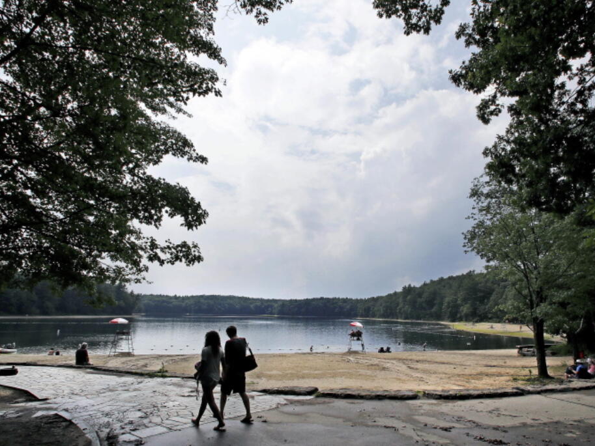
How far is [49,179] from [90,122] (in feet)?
4.91

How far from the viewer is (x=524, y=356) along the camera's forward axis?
33.7m

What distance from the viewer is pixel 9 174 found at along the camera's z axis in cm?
614

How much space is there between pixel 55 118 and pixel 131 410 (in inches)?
238

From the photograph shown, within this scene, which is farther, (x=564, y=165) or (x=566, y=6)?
(x=564, y=165)

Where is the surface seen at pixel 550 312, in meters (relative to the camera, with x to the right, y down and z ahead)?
(9.80, 3.50, 15.44)

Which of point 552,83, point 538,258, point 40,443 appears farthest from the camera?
point 538,258

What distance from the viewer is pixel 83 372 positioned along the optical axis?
44.6 ft

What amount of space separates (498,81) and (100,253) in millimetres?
10382

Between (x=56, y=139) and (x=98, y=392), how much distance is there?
6898 millimetres

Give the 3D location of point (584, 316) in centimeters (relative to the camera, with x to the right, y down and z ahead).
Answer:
(1825, 598, 2549)

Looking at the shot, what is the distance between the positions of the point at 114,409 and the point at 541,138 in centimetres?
1169

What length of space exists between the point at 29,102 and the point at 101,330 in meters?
81.6

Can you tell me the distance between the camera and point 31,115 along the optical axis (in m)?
5.65

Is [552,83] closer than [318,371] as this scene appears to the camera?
Yes

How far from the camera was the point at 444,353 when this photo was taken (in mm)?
37929

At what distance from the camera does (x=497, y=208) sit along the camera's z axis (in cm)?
1747

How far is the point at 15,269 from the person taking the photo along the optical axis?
741cm

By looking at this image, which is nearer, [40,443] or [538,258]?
[40,443]

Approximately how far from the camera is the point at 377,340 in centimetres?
6771

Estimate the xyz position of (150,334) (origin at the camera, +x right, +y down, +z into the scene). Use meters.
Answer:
(-29.24, 21.91, 69.73)

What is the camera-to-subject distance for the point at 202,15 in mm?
7486

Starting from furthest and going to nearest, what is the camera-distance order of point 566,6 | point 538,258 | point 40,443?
1. point 538,258
2. point 566,6
3. point 40,443
